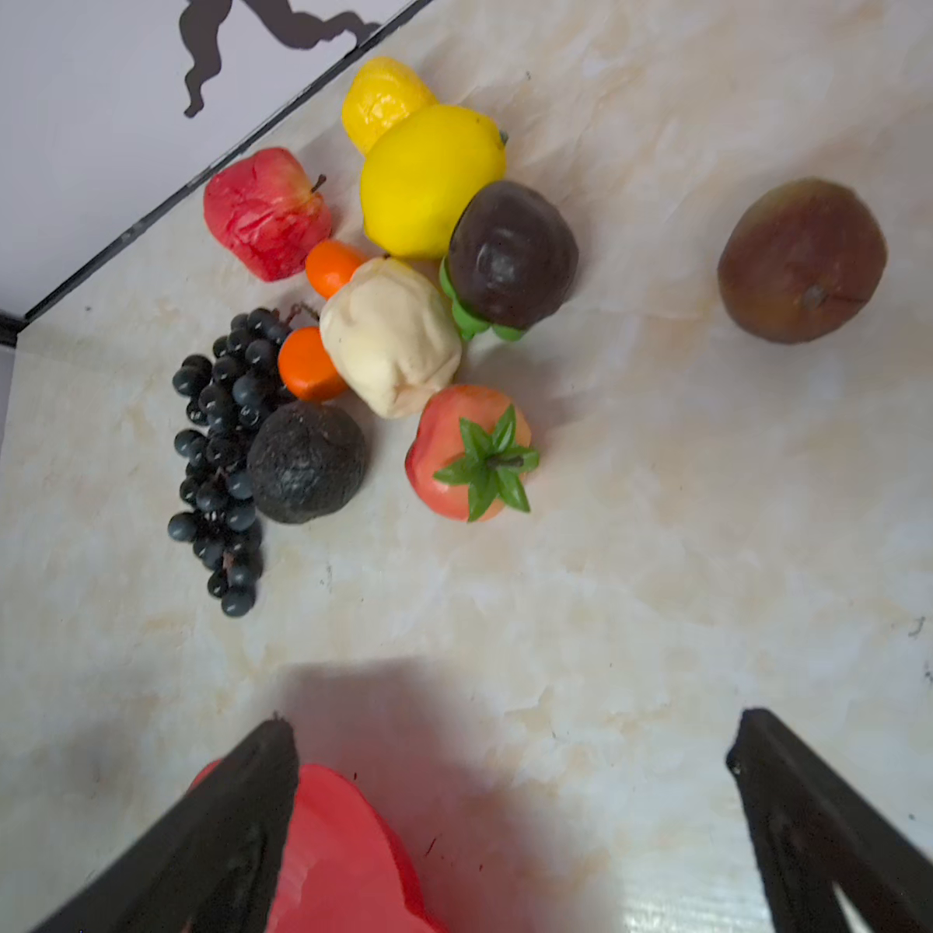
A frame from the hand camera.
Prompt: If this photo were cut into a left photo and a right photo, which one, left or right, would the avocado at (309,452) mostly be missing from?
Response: right

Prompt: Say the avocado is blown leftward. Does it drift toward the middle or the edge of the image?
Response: the edge

